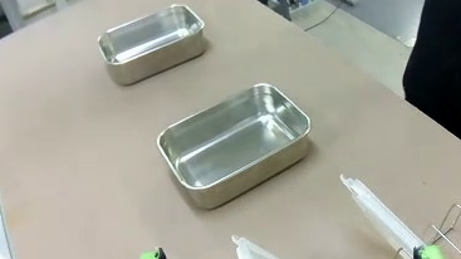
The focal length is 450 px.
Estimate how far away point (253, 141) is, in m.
0.644
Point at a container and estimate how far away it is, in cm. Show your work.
Location: (238, 143)
Edges: (175, 176), (298, 108)
Size in the image = √((298 - 175)² + (176 - 108)²) = 141 px
Physical size ≈ 19.2 cm
Depth = focal length × physical size / size in the image = 450 × 19.2 / 141 = 61.3 cm
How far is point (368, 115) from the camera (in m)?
0.657
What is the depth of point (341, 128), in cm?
64.3
